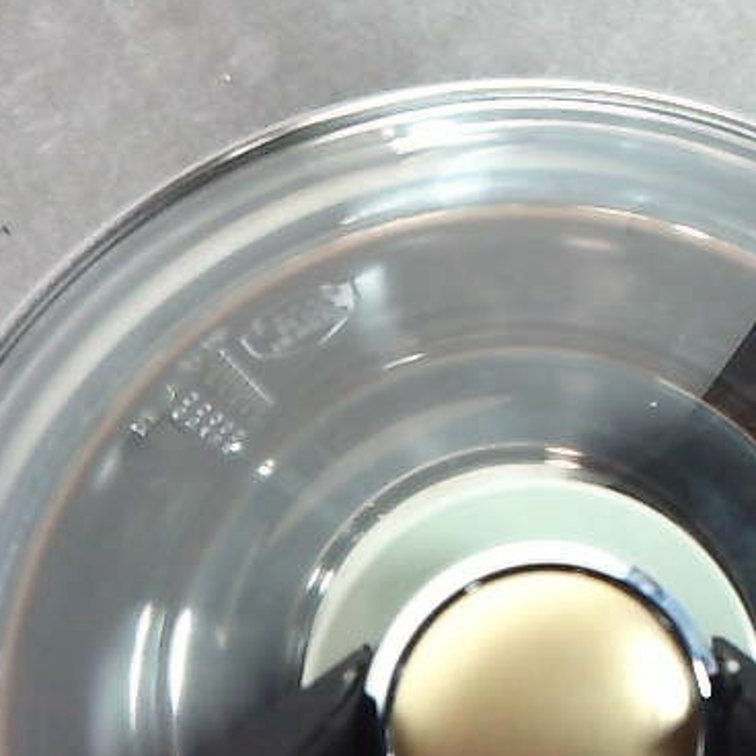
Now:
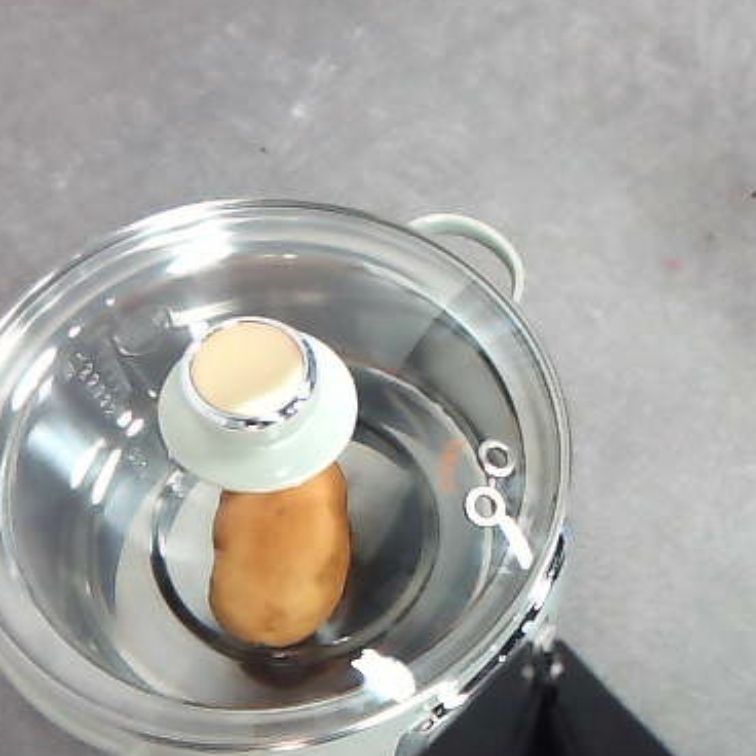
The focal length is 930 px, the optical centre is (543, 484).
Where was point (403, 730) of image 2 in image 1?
out of view
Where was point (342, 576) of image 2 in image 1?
out of view
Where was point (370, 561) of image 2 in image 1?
hidden
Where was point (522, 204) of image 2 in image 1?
out of view
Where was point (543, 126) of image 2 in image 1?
out of view
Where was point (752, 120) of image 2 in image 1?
out of view
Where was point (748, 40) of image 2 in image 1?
out of view
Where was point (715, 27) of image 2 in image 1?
out of view
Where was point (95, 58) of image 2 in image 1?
out of view
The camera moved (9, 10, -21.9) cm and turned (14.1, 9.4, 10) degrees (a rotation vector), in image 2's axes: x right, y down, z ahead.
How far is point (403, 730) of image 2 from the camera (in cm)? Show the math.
Match in image 1: out of view, so can't triangulate
Depth by eye ~ 36.1 cm
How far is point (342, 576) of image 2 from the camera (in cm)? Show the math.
Match in image 1: out of view, so can't triangulate
Depth by eye ~ 41.4 cm
